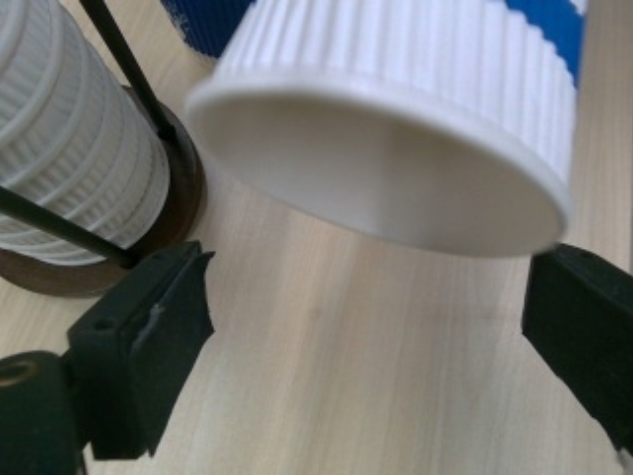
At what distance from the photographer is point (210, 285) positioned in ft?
0.669

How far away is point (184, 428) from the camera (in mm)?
187

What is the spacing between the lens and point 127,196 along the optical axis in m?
0.170

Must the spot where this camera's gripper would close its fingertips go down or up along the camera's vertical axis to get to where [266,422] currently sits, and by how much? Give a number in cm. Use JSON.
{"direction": "down", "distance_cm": 7.4}

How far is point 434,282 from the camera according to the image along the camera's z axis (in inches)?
8.15

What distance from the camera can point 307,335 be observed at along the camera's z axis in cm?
19.9

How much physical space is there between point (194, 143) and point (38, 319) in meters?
0.110

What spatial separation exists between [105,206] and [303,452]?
0.426ft

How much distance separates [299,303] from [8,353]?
0.132 meters

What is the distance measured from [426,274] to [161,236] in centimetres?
12.6

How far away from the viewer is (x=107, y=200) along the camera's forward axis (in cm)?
15.9

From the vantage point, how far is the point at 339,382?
19.4cm

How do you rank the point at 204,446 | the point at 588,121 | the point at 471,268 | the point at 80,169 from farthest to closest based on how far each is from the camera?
1. the point at 588,121
2. the point at 471,268
3. the point at 204,446
4. the point at 80,169

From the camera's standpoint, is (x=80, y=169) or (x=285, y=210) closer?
(x=80, y=169)

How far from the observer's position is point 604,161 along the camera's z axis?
22.8 centimetres

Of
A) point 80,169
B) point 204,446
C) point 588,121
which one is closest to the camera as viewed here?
point 80,169

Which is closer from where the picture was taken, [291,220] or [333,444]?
[333,444]

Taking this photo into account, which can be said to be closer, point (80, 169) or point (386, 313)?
point (80, 169)

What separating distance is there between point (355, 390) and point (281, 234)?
0.081m

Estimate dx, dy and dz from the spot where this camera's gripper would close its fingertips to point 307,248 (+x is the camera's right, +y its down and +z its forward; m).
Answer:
(-0.016, -0.002, 0.097)

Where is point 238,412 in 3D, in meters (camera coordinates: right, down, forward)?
(-0.034, 0.077, 0.189)

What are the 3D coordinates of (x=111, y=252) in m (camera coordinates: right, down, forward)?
(-0.082, 0.006, 0.172)

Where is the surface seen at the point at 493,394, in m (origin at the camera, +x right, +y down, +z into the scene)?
(0.081, 0.072, 0.194)

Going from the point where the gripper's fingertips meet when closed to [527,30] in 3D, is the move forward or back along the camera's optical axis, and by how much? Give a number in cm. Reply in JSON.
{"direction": "back", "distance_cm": 4.9}

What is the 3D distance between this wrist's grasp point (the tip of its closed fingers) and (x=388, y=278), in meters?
0.097

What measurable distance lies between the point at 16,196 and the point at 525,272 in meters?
0.208

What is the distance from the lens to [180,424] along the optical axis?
7.37 inches
